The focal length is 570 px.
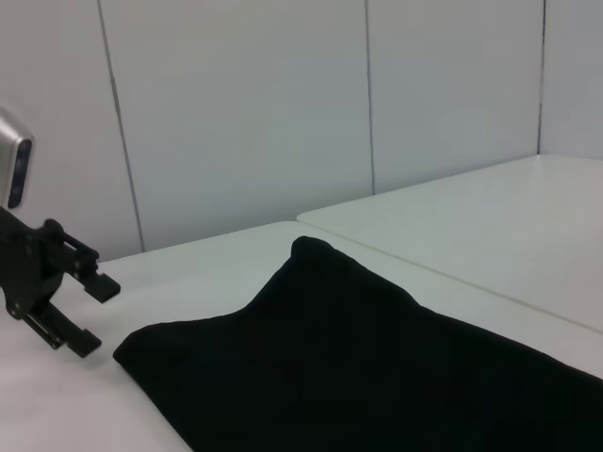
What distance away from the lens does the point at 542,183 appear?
3.165ft

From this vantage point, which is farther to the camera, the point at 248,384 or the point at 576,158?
the point at 576,158

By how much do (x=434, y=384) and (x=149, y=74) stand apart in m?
0.585

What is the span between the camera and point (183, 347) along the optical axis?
0.482m

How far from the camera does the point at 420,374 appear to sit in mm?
417

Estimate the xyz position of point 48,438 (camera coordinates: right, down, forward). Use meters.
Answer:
(-0.179, 0.146, 0.398)

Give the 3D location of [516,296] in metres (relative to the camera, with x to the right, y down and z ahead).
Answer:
(0.197, 0.065, 0.540)

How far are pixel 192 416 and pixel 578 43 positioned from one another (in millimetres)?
999

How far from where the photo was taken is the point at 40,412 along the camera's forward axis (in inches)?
16.94

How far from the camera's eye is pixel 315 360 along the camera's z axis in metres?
0.448

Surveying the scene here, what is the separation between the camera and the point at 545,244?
0.673 metres

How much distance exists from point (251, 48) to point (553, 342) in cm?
59.5

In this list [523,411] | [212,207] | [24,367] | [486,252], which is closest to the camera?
[523,411]

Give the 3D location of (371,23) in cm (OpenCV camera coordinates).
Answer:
(10.3, -32.9, 92.5)

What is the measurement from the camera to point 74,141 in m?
0.765

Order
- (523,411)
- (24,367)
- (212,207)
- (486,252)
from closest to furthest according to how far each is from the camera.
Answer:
(523,411) < (24,367) < (486,252) < (212,207)

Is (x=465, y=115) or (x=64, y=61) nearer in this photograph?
(x=64, y=61)

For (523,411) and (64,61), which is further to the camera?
(64,61)

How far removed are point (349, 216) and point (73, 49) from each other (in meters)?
0.443

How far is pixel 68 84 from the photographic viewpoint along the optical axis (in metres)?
0.742

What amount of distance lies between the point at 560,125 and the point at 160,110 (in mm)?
777

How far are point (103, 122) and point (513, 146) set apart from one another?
78.3 cm

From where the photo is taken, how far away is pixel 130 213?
82.5 centimetres
